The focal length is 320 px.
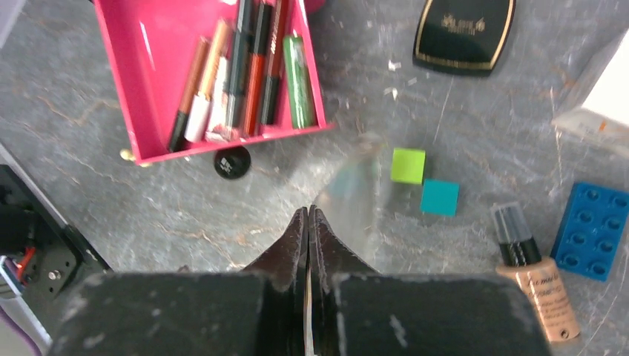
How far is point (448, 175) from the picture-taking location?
0.26 m

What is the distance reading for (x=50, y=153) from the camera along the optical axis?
41.2 cm

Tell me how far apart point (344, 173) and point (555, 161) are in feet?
0.53

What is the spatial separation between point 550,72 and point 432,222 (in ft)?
0.48

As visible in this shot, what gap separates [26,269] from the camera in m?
0.39

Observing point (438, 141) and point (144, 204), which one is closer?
point (438, 141)

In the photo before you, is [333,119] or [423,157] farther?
[333,119]

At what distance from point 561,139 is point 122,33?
0.36 meters

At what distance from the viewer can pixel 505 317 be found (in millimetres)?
32

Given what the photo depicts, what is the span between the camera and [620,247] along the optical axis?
224mm

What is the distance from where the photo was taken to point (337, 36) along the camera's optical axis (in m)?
0.30

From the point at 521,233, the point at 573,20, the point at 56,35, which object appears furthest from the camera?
the point at 56,35

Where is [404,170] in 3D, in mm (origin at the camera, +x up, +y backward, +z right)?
(7, -249, 71)

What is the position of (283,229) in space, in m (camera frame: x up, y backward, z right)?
(-0.048, -0.303, -0.028)

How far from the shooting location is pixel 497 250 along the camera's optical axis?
0.25 metres

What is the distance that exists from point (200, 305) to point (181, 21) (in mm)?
299

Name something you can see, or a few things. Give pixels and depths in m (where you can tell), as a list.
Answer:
- peach foundation bottle (538, 285): 0.207 m
- blue brick (594, 230): 0.220 m
- black compact (463, 26): 0.247 m
- thin clear plastic bag (357, 189)
- green lipstick (298, 74): 0.237 m

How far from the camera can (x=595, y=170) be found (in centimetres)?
23.1
